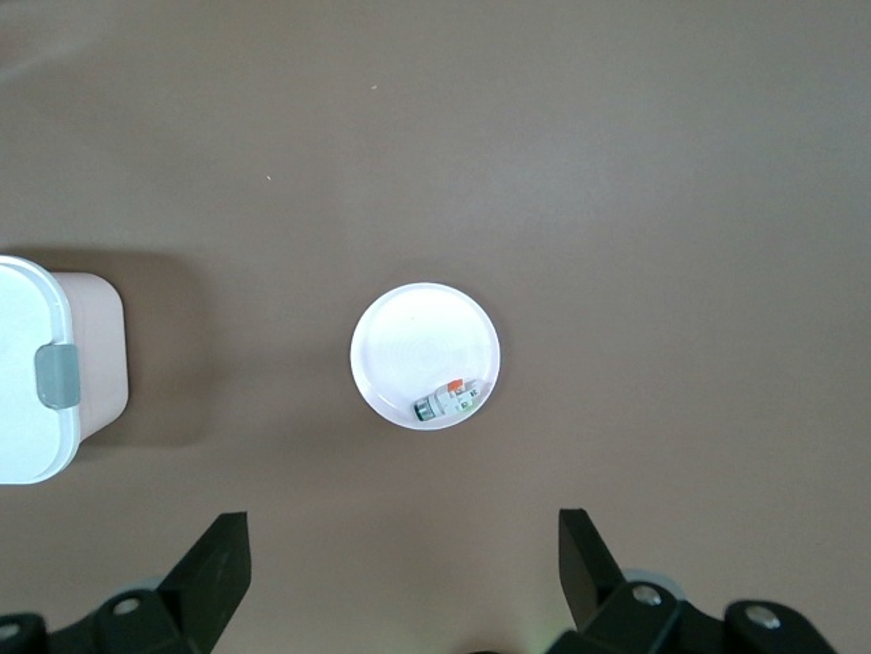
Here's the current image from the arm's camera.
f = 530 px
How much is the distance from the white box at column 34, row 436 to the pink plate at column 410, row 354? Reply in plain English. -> Looks like 40.8 centimeters.
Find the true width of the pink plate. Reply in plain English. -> Something like 18.6 centimeters.
